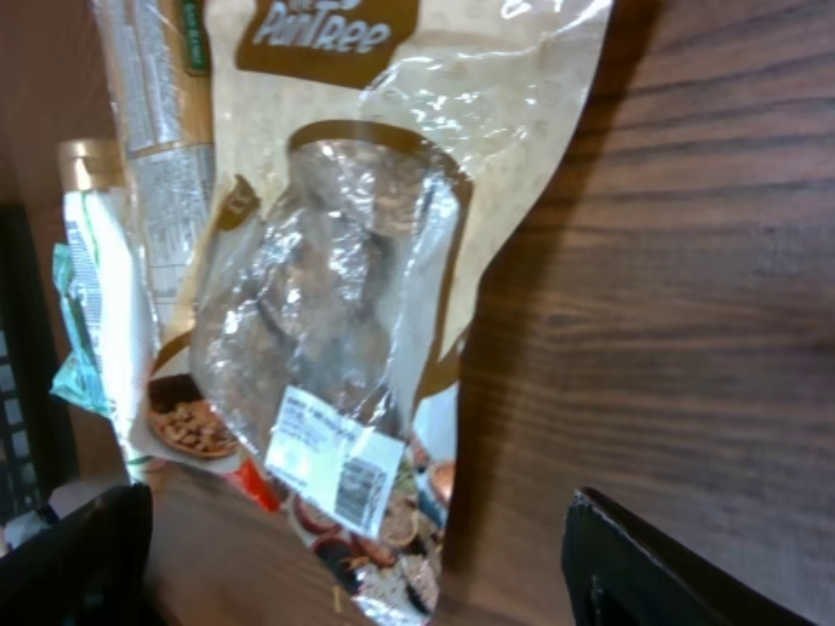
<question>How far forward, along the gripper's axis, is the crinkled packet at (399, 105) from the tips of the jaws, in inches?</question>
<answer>2.9</answer>
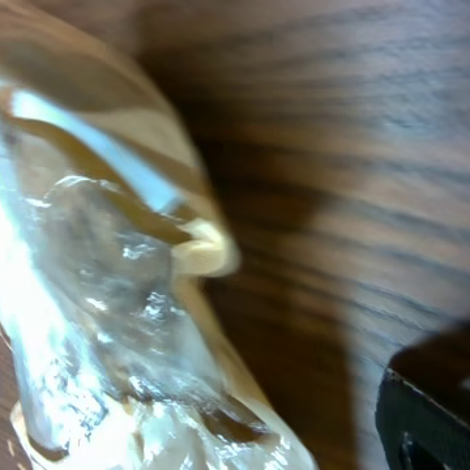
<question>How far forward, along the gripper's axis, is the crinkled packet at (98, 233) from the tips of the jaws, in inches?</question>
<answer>0.8</answer>
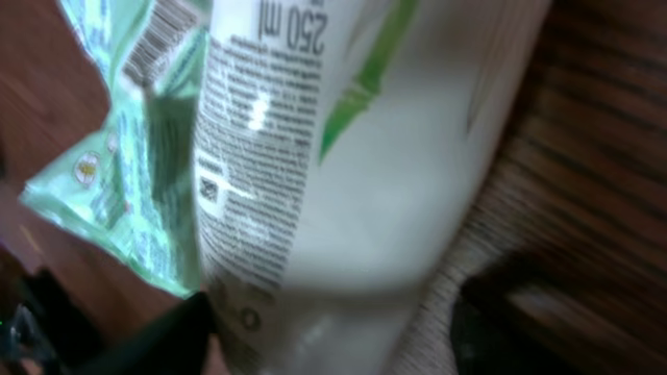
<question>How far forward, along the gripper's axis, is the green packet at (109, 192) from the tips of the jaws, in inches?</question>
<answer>1.7</answer>
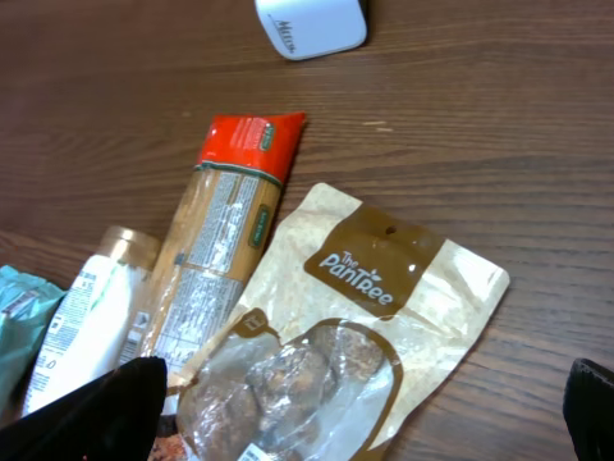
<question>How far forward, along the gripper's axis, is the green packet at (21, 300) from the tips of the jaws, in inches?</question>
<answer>8.6</answer>
